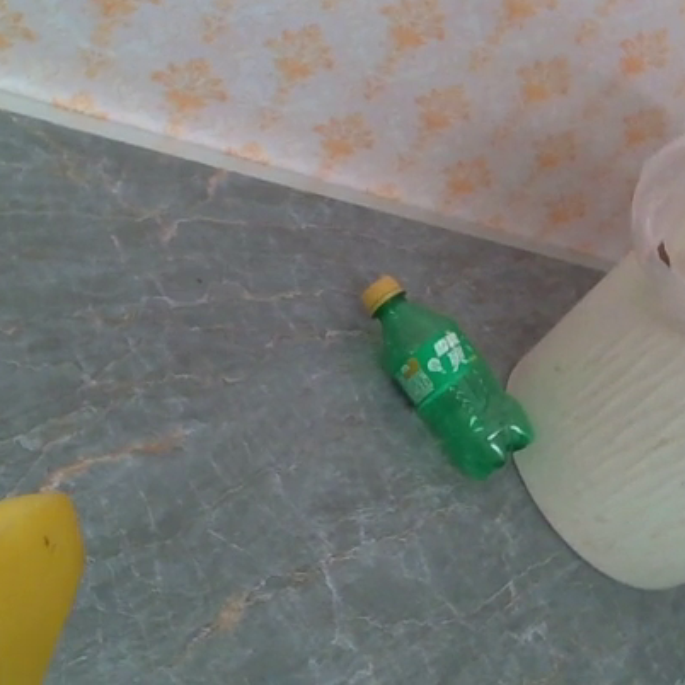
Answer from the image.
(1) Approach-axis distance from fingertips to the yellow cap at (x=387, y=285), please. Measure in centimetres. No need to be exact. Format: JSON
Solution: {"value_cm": 38}
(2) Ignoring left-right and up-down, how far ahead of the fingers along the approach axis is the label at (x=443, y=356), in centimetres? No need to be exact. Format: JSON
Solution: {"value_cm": 33}
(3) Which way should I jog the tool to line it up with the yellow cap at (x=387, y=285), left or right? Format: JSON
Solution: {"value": "left"}
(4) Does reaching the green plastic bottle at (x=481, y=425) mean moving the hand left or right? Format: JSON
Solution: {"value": "right"}
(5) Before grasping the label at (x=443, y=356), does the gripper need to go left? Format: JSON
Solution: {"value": false}
